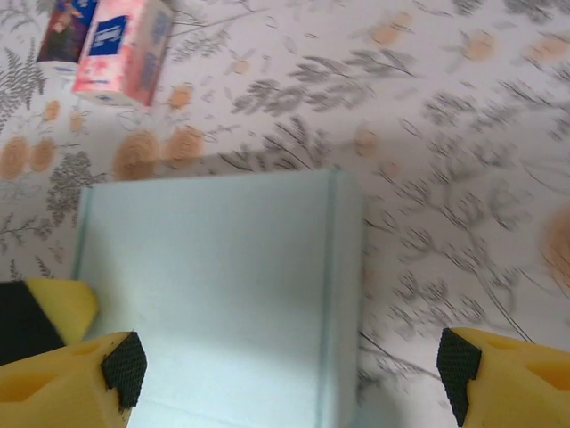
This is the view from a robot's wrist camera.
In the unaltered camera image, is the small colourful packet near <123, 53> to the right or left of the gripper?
left

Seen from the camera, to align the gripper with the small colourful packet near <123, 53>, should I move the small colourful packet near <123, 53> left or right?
right

